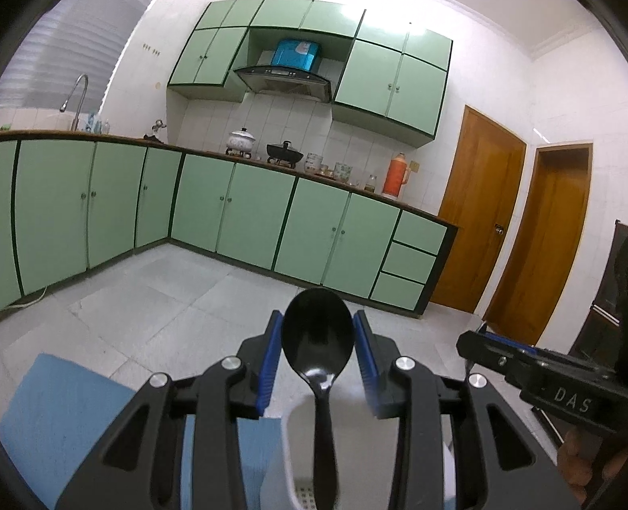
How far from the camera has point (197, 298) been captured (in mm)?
1230

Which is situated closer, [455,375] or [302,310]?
[302,310]

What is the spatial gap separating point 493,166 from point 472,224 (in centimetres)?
67.1

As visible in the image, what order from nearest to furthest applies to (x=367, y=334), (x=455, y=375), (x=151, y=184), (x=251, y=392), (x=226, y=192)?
(x=251, y=392), (x=367, y=334), (x=455, y=375), (x=151, y=184), (x=226, y=192)

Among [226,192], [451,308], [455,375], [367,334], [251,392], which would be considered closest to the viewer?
[251,392]

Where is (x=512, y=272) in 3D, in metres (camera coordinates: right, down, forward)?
(2.099, 0.178, 1.979)

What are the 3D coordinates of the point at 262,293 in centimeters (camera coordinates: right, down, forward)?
(-32.4, 24.4, 152.8)

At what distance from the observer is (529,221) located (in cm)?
182.1

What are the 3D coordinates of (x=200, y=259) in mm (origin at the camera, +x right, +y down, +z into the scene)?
(-851, 30, 1711)

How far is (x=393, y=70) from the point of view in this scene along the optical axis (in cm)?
139.4

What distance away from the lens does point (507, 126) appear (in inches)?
68.79

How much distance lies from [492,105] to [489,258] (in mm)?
1673

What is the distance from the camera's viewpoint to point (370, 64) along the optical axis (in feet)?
4.596

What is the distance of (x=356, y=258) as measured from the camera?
168.7cm

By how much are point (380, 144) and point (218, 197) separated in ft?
4.682

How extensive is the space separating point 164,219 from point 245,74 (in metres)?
1.321

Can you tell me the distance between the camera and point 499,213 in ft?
6.565

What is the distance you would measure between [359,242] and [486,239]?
59.89 inches

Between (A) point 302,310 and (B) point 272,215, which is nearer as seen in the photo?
(A) point 302,310

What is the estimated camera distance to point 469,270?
7.168 feet

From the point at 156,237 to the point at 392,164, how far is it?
5.983 ft

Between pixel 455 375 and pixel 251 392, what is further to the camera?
pixel 455 375

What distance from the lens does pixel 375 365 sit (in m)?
0.077
